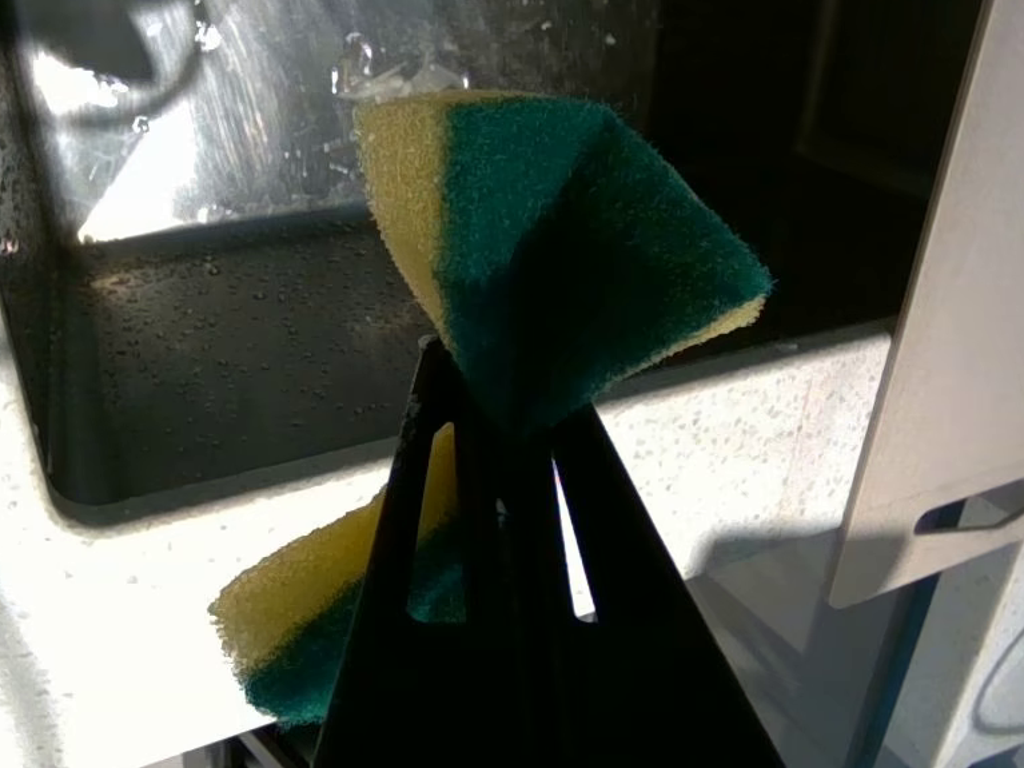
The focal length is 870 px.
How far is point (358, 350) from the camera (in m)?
0.366
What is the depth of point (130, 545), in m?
0.262
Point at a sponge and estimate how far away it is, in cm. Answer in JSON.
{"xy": [557, 235], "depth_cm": 10.6}
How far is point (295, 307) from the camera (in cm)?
39.7
